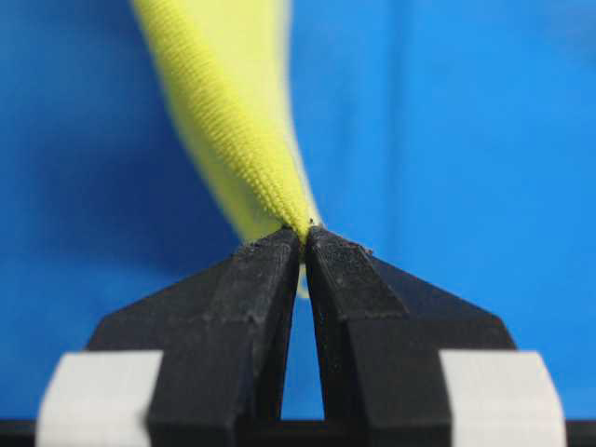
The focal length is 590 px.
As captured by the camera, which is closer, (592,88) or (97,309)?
(97,309)

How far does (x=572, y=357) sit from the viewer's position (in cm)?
32.8

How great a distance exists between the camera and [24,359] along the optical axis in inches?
11.09

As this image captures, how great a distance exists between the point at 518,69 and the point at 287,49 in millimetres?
149

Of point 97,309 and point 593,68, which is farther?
point 593,68

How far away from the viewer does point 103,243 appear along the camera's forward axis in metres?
0.305

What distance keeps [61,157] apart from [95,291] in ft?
0.246

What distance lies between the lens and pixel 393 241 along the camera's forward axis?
0.329m

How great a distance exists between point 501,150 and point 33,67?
27.4 cm

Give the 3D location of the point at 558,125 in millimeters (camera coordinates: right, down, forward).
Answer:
(169, -59, 369)

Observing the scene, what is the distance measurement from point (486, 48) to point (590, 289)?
0.160 meters

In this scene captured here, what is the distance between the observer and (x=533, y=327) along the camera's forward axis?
32.9cm

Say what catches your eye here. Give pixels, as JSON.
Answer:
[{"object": "yellow towel", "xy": [224, 112]}]

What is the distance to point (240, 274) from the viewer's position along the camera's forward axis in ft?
0.341

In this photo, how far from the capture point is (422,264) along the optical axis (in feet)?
1.078

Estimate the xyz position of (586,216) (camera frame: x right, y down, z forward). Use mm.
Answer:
(179, -2, 354)

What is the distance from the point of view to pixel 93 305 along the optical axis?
0.964 ft
